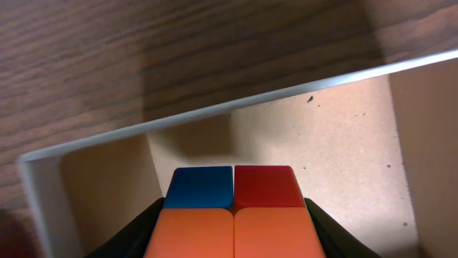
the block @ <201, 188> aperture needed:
0.023 meters
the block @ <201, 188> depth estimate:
0.083 meters
